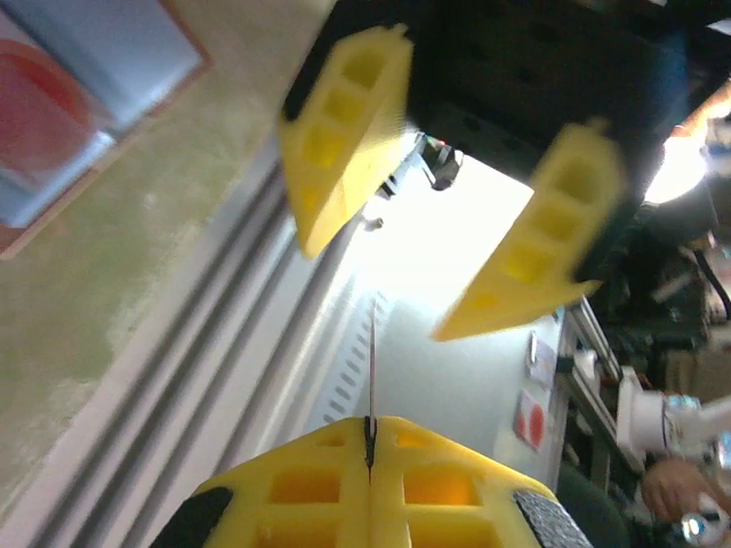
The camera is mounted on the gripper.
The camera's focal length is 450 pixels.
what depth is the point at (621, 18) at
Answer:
Somewhere near 11.4cm.
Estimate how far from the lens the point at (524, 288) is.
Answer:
It's roughly 11.1cm from the lens.
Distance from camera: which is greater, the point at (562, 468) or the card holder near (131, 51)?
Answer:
Probably the point at (562, 468).
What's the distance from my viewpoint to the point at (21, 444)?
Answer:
About 18.6cm.
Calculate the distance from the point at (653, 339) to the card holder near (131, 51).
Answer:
roughly 368.6cm
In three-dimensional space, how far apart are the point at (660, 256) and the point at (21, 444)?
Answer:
The distance is about 401.5cm.
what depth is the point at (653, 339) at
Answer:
Looks like 315.1cm.
